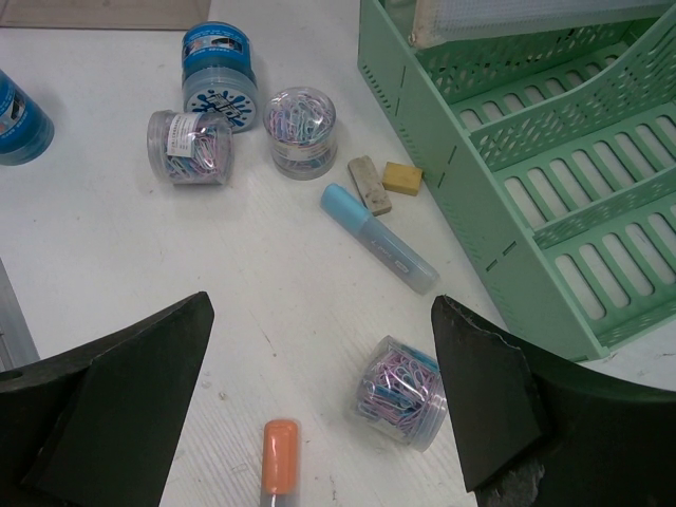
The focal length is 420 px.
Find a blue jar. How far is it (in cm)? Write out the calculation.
Location: (219, 78)
Edge pixels: (220, 22), (220, 112)
Apparent size = 112 − 22 = 90 px
Real size ≈ 7.6 cm
Distance from the camera = focal length × real size / apparent size = 420 × 7.6 / 90 = 35.5 cm
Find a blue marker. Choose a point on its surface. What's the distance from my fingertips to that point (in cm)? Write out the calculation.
Where the fingertips would meet: pixel (320, 305), depth ≈ 14.9 cm
Blue marker: pixel (345, 210), depth ≈ 33.9 cm
Forward = object depth − fingertip depth = 33.9 − 14.9 = 19.0 cm
Right of the fingertips ≈ 1.2 cm
Down from the fingertips ≈ -5.6 cm
Straight-line distance = √(forward² + right² + down²) = √(19.0² + 1.2² + (-5.6)²) = 19.8 cm
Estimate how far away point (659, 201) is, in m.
0.35
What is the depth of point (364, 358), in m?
0.32
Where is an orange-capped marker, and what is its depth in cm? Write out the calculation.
Location: (280, 438)
Edge pixels: (263, 462), (298, 464)
Apparent size = √((298 − 263)² + (464 − 462)²) = 35 px
Real size ≈ 2.4 cm
Distance from the camera = focal length × real size / apparent size = 420 × 2.4 / 35 = 28.8 cm
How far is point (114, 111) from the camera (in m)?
0.40
